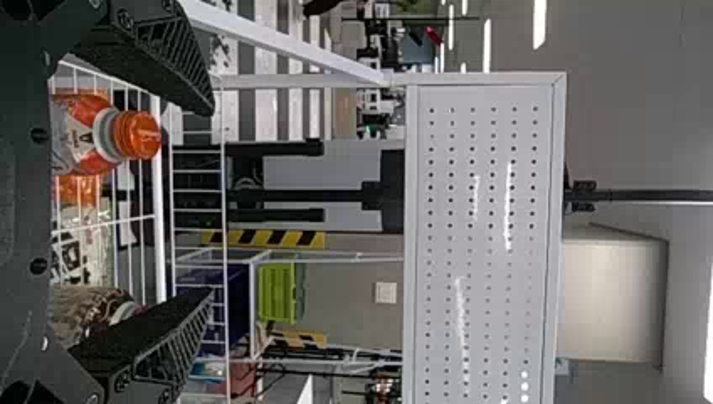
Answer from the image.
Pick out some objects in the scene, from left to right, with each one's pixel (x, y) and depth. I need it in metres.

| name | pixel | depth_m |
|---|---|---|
| orange-capped bottle | [91, 137] | 0.263 |
| green plastic crate | [281, 287] | 1.933 |
| white perforated metal panel | [486, 165] | 0.446 |

